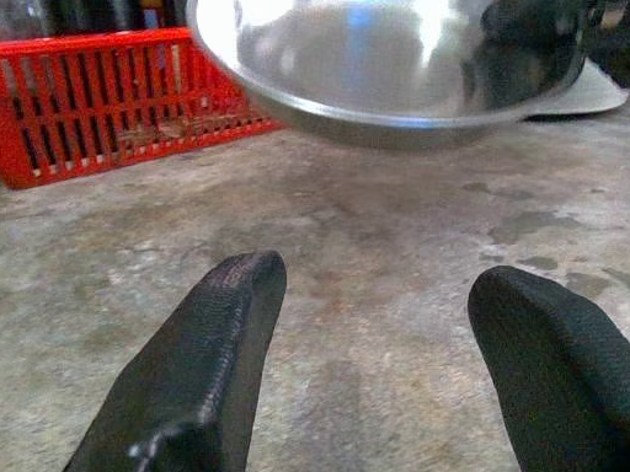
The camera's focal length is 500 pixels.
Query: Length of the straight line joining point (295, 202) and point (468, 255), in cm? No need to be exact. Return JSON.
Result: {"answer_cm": 10}
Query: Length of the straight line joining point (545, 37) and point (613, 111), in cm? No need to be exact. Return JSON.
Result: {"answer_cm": 28}
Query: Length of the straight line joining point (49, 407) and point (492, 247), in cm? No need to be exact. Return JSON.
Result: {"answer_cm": 18}
